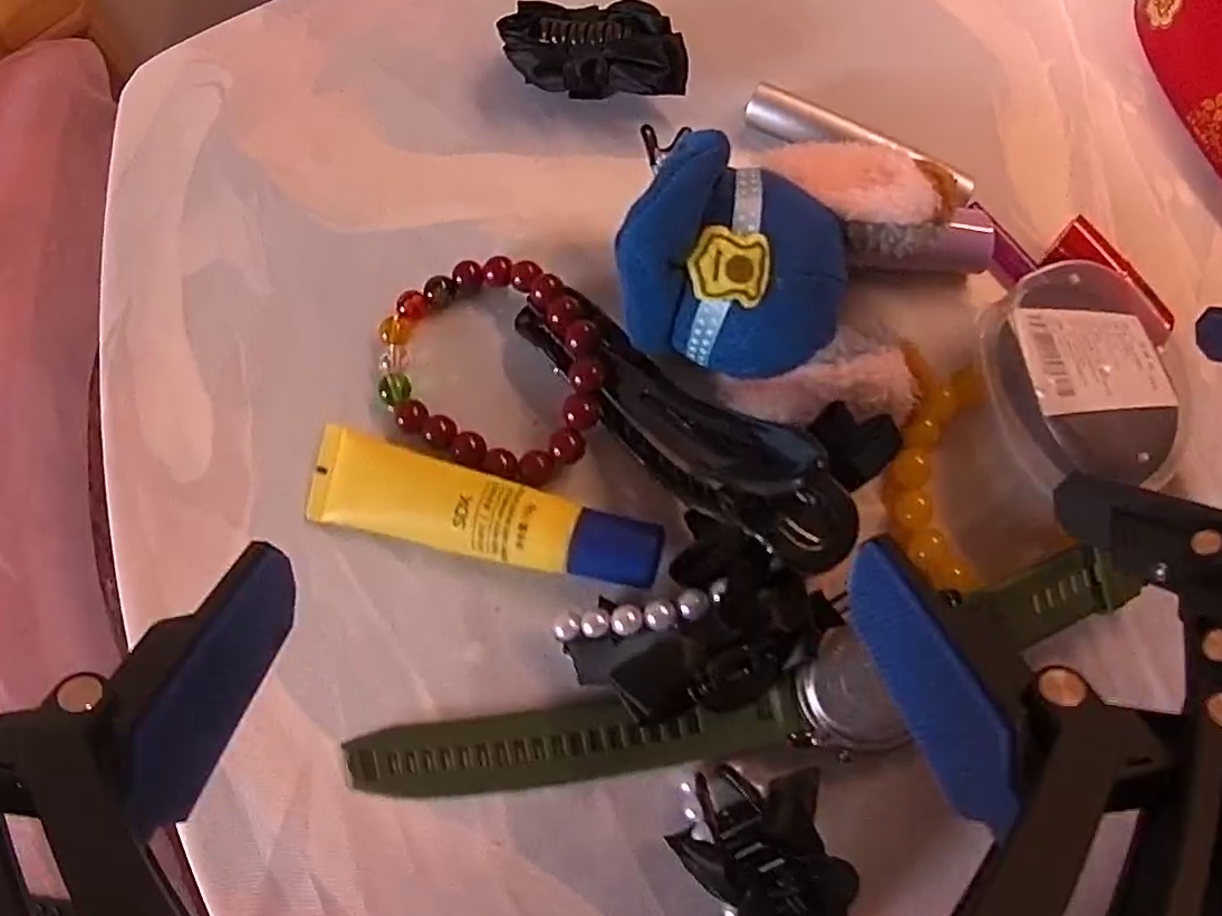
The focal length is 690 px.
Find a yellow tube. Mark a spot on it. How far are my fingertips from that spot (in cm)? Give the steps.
Where the fingertips would meet: at (569, 536), depth ≈ 13.1 cm
Yellow tube: at (368, 484), depth ≈ 18.1 cm
Ahead = object depth − fingertip depth = 18.1 − 13.1 = 5.0 cm
Right of the fingertips ≈ -5.5 cm
Down from the fingertips ≈ 0.0 cm
Distance = √(ahead² + right² + down²) = √(5.0² + (-5.5)² + 0.0²) = 7.4 cm
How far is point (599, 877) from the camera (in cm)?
14.2
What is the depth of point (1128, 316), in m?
0.164
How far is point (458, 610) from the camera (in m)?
0.175
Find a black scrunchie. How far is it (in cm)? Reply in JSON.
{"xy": [592, 51], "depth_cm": 22.0}
